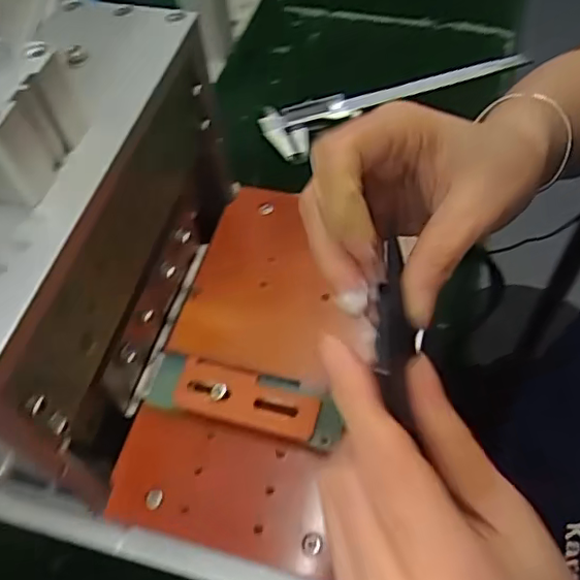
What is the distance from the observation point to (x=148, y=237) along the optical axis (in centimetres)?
32.6

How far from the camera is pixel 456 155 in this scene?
249 millimetres

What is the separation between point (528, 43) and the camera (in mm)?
717

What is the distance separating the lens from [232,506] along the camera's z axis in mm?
323

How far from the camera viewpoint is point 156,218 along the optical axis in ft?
1.097

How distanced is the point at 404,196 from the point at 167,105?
0.133 m

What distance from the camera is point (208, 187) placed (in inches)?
15.87

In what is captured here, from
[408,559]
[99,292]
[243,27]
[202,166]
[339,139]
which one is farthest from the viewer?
[243,27]

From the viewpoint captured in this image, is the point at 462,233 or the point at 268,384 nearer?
the point at 462,233

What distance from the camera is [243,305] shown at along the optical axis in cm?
38.1

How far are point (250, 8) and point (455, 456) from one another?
2.301 ft

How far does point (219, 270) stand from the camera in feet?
1.290

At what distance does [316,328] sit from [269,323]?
1.13 inches

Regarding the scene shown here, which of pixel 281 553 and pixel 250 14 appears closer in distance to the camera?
pixel 281 553

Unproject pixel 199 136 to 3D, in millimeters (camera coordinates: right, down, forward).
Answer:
(-54, -91, 369)

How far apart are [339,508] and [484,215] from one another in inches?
5.04

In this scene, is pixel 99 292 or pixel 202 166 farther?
pixel 202 166

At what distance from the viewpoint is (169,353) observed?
14.14 inches

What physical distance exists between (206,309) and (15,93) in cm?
17.4

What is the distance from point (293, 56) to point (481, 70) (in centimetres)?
20.3

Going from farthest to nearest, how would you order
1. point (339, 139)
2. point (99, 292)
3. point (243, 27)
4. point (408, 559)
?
point (243, 27), point (99, 292), point (339, 139), point (408, 559)

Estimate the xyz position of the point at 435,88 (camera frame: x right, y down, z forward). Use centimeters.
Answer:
(14.9, -20.7, 63.8)

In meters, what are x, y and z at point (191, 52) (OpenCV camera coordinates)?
(-0.051, -0.124, 0.323)
